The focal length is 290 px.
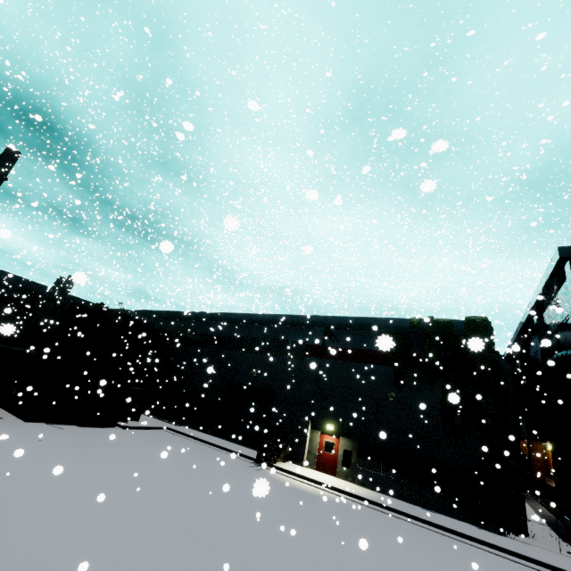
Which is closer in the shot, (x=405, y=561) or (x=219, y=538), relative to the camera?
(x=219, y=538)

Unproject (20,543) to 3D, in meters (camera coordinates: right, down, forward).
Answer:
(-6.24, 6.10, 6.74)

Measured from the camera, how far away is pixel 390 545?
10.8m

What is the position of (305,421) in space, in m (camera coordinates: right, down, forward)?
(1.46, 9.89, 20.75)

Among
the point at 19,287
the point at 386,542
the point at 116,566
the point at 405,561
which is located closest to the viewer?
the point at 116,566

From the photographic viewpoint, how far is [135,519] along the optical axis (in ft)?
29.1

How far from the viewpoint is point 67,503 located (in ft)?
29.4

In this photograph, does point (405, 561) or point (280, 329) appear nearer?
point (405, 561)

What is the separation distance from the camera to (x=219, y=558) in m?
7.80

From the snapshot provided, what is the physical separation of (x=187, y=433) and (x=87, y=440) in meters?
7.99

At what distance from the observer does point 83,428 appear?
61.2ft

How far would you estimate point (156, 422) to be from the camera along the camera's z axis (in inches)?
985

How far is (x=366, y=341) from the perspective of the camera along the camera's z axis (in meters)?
21.2

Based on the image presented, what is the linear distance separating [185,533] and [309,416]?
13.2 m

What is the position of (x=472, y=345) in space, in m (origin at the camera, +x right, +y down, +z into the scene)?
(2.01, 0.65, 3.07)

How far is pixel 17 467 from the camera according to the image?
424 inches

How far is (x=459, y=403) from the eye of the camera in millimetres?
16938

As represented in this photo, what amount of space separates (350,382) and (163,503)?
1369cm

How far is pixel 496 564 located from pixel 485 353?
9.86 m

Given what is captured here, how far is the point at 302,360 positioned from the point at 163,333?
18422 millimetres

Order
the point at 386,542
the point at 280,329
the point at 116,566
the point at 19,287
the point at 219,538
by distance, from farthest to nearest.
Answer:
the point at 19,287 > the point at 280,329 > the point at 386,542 > the point at 219,538 > the point at 116,566

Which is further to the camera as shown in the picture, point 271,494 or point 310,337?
point 310,337

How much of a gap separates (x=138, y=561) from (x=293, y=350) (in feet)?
57.8
